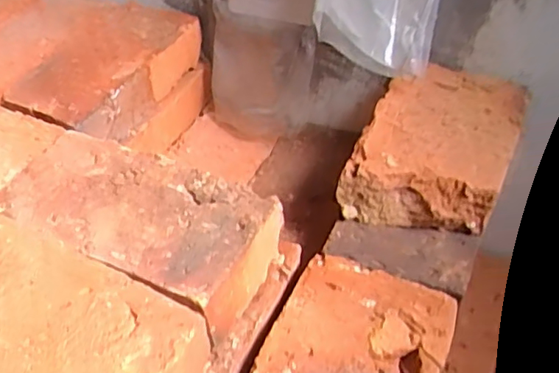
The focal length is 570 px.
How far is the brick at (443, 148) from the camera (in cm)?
43.3
